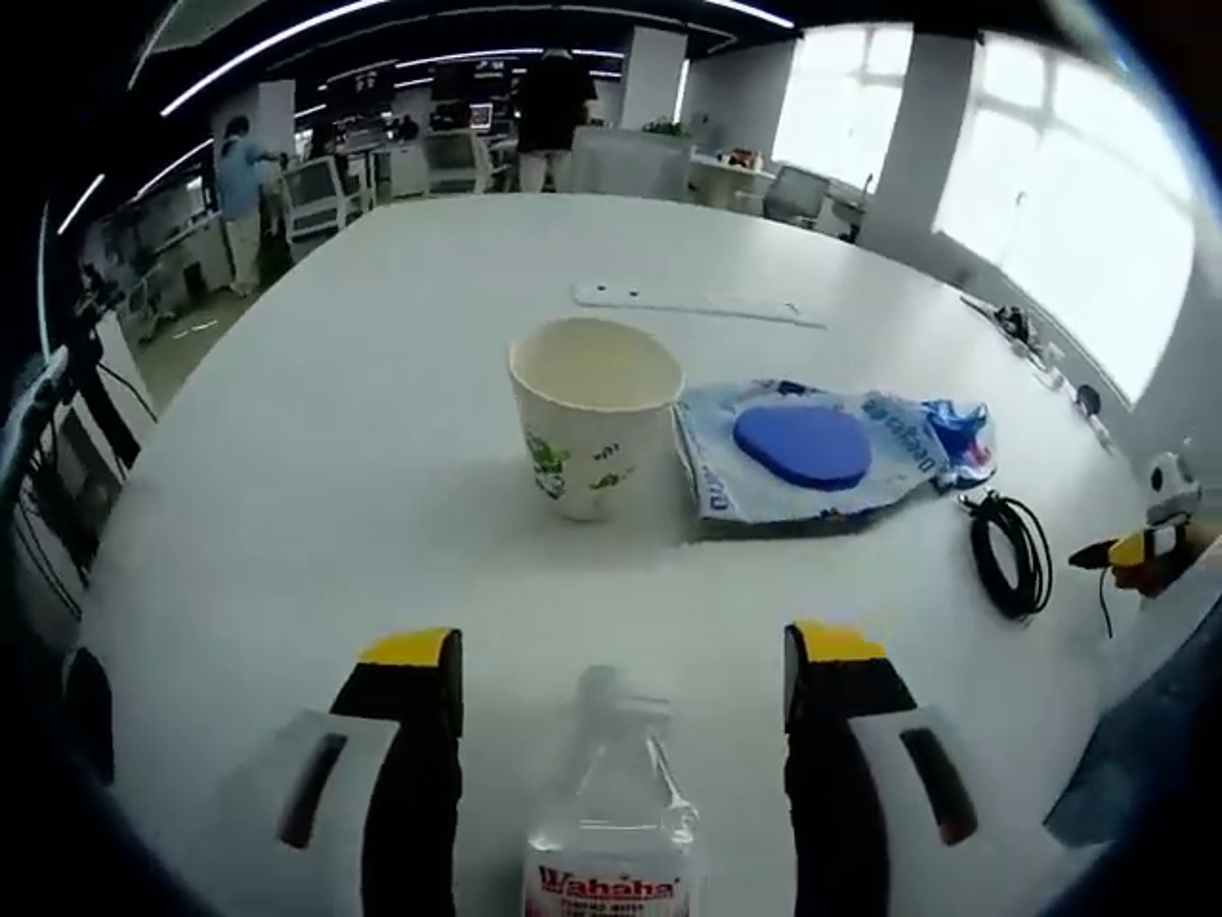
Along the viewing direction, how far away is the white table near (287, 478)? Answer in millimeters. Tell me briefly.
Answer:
The distance from the camera to the white table near (287, 478) is 189 mm.
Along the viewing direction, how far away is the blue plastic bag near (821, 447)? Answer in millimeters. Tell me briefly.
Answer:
The distance from the camera to the blue plastic bag near (821, 447) is 243 mm.
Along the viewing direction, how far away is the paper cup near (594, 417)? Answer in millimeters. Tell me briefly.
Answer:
The distance from the camera to the paper cup near (594, 417) is 145 mm.
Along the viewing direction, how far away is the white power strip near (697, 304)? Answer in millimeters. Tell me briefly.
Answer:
The distance from the camera to the white power strip near (697, 304) is 400 mm.
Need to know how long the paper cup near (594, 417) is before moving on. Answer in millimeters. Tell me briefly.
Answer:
The estimate for the length of the paper cup near (594, 417) is 99 mm.
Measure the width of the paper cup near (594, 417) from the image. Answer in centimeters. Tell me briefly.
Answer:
A gripper closing on the paper cup near (594, 417) needs an opening of about 6.2 cm.
